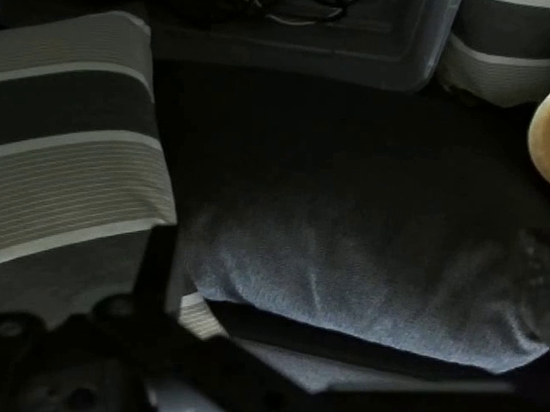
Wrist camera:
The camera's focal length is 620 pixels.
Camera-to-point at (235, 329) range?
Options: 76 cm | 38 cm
76 cm
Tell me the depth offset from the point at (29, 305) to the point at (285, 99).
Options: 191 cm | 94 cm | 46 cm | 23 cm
23 cm
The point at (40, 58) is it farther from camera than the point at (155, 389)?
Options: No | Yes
Yes
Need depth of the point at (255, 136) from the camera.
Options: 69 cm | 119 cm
69 cm
